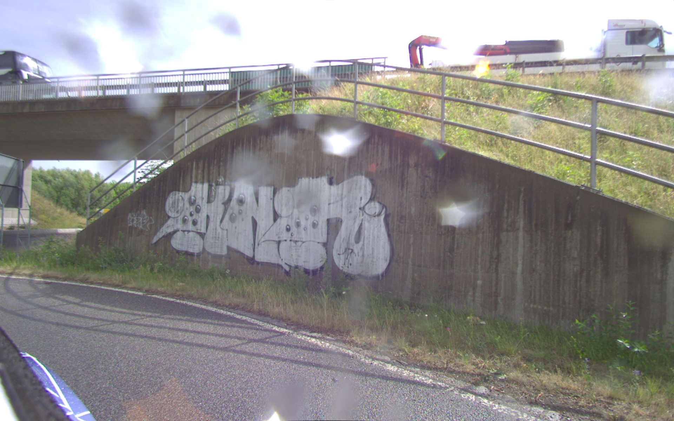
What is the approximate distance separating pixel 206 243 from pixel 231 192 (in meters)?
1.51

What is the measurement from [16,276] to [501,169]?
34.8 feet

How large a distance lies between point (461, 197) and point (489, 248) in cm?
87

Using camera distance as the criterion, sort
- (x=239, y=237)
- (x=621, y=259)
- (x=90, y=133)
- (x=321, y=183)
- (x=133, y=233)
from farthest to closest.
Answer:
1. (x=90, y=133)
2. (x=133, y=233)
3. (x=239, y=237)
4. (x=321, y=183)
5. (x=621, y=259)

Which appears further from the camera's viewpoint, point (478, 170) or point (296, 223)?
point (296, 223)

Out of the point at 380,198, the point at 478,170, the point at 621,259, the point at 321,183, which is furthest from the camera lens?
the point at 321,183

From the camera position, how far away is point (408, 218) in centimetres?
609

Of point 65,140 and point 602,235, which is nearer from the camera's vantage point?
point 602,235

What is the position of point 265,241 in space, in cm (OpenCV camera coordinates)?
(-154, 72, 811)

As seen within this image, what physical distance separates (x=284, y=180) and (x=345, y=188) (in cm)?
165

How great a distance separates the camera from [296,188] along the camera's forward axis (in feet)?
25.3

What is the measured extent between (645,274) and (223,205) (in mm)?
8037

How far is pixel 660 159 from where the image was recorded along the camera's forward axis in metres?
5.97

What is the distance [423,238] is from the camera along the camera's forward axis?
19.3 ft

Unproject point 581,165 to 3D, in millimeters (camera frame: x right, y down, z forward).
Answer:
(4214, -718, 5916)

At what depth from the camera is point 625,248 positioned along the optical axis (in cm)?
416

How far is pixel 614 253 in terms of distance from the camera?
4213 millimetres

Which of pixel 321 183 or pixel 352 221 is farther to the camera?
pixel 321 183

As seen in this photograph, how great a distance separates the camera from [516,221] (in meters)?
4.97

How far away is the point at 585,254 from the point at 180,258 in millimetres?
7582

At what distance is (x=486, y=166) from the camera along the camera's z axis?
5.32 meters

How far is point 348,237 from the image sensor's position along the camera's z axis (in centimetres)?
683

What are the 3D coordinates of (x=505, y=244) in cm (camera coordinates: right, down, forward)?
(252, 49, 508)
